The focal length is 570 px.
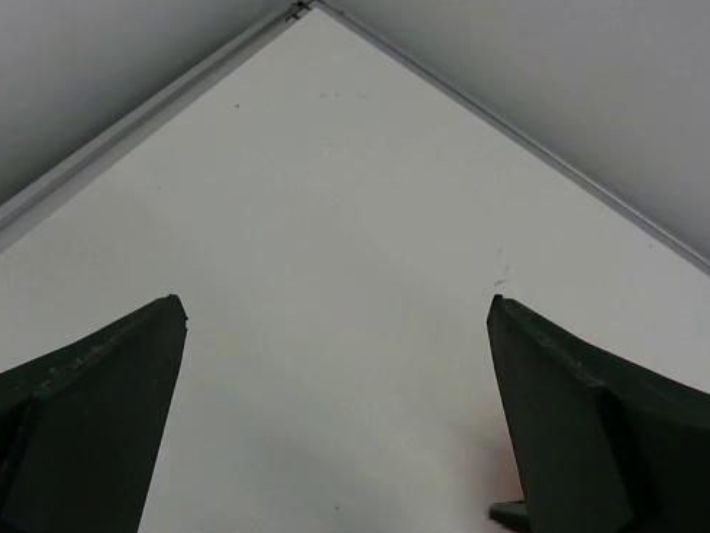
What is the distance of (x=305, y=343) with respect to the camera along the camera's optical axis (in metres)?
0.46

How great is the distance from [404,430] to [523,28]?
0.49m

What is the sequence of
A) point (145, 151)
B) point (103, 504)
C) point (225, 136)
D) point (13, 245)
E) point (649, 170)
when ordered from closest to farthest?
point (103, 504)
point (13, 245)
point (145, 151)
point (225, 136)
point (649, 170)

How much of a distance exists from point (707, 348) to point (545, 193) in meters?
0.24

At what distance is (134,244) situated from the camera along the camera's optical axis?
45.4 centimetres

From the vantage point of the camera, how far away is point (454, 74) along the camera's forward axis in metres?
0.74

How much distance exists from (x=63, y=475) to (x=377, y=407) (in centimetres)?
37.4

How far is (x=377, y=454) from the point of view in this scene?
0.43 m

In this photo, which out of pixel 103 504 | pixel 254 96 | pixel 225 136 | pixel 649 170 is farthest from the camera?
pixel 649 170

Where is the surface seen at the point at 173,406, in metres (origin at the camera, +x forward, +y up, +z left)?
(0.401, -0.097, 0.127)

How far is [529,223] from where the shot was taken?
2.041ft

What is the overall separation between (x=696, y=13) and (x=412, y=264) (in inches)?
15.78

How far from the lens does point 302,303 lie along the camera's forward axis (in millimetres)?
478

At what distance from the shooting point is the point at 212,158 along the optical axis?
52.4cm

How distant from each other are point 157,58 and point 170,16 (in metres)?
0.05

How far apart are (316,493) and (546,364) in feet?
1.10

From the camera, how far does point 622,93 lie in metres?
0.66

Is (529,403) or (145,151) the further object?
(145,151)

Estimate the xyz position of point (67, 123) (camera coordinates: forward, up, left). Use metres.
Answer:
(0.569, 0.145, 0.292)

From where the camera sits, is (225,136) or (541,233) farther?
(541,233)

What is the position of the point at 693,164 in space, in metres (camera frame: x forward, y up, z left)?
(0.679, 0.125, -0.413)

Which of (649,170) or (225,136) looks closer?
(225,136)

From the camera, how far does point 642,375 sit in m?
0.09
